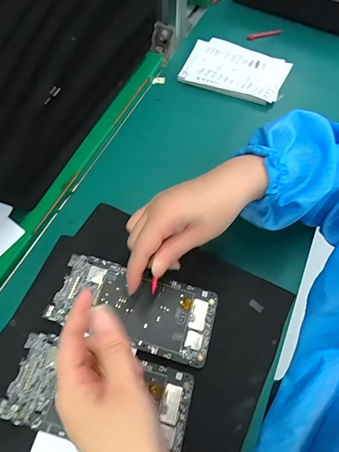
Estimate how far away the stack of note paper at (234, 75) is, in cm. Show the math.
Endpoints: (189, 56), (281, 86)
True size ~ 16.1 cm
Size in pixels = sqrt((281 - 189)**2 + (86 - 56)**2) = 97 px
Focal length ~ 310 px
Depth = focal length * true size / size in pixels = 310 * 16.1 / 97 = 51.5 cm
